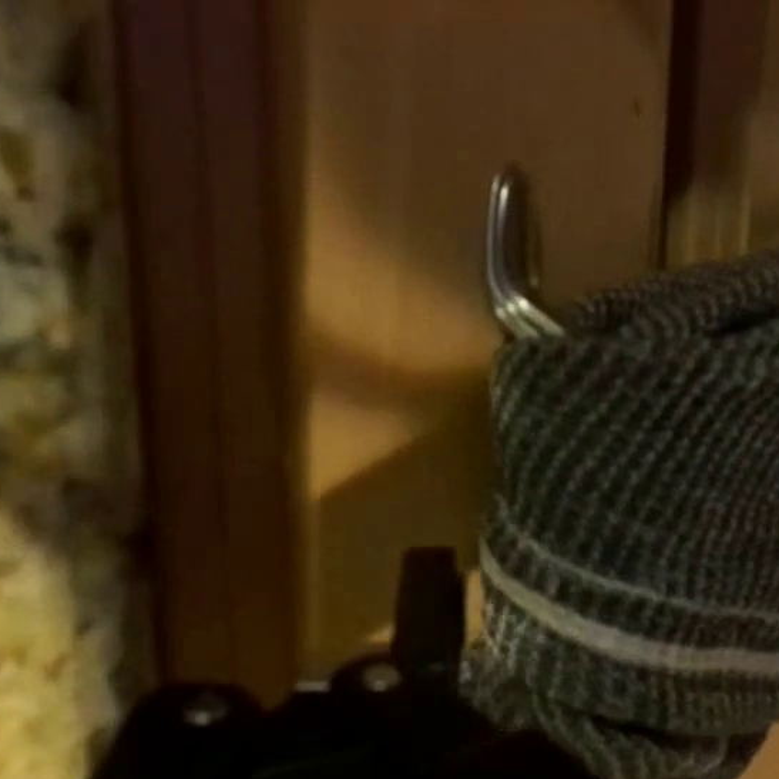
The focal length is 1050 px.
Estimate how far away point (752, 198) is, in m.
0.278
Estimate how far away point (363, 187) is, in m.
0.157
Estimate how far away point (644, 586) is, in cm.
18.3
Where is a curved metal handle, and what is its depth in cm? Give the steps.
Pixel: (511, 279)
Opposite edges: (493, 182), (532, 336)
Apparent span = √((532 - 493)² + (336 - 182)²) = 159 px
True span ≈ 2.8 cm
Depth = focal length · true span / apparent span = 1050 · 2.8 / 159 = 18.5 cm
